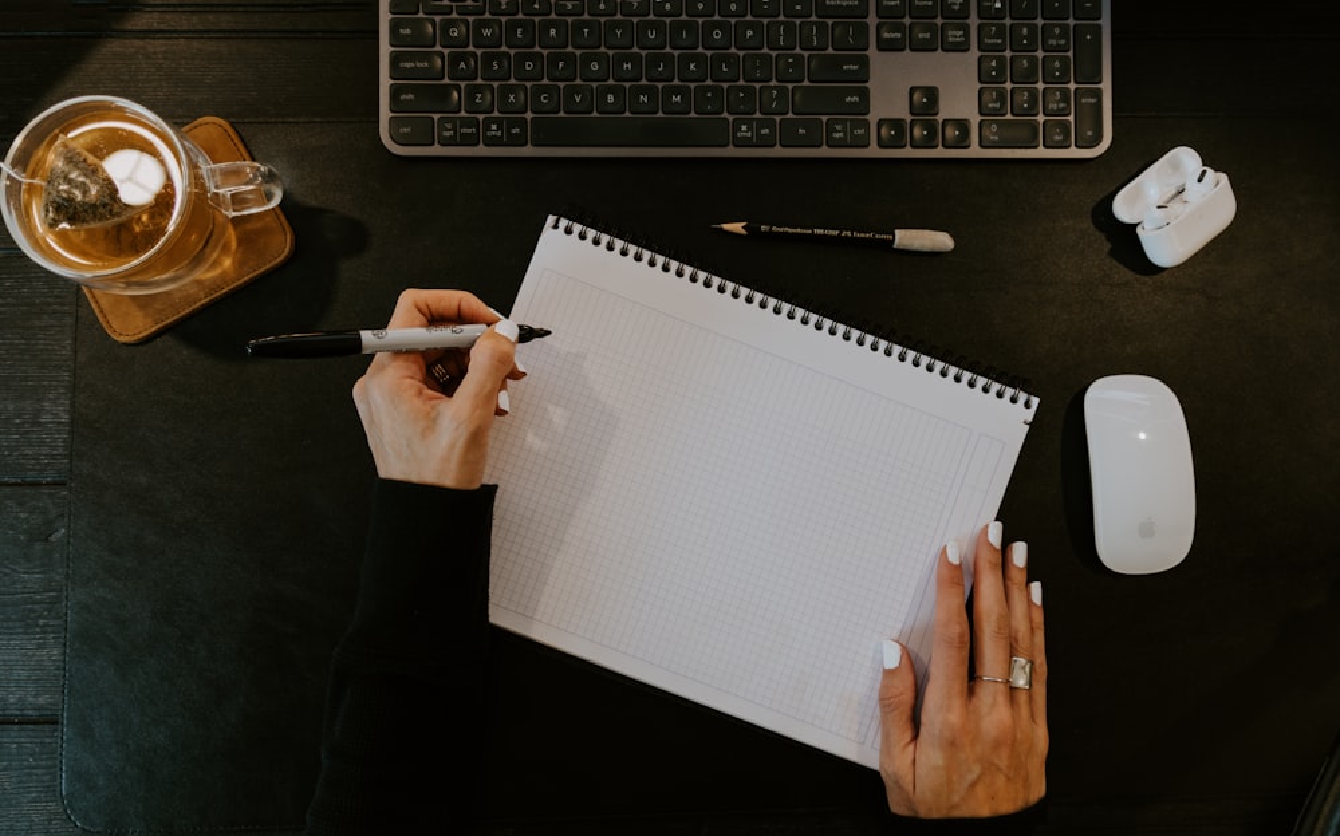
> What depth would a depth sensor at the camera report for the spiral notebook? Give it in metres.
0.60 metres
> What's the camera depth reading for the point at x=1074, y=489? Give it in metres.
0.61 metres
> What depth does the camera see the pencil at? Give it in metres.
0.61 metres
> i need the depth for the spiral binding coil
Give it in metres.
0.60 metres
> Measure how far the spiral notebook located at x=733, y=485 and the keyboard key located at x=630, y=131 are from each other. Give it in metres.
0.21 metres
